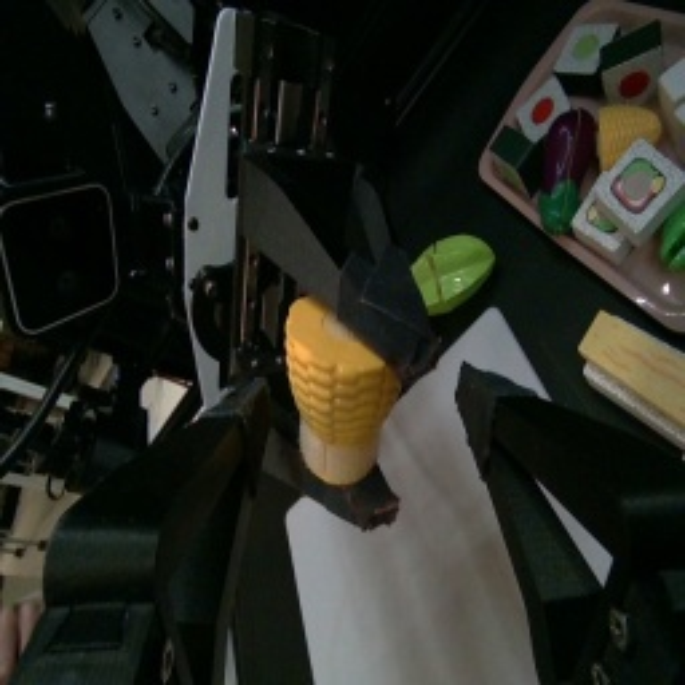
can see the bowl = NO
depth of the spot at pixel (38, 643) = 0.068 metres
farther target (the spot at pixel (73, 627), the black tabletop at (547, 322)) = the black tabletop at (547, 322)
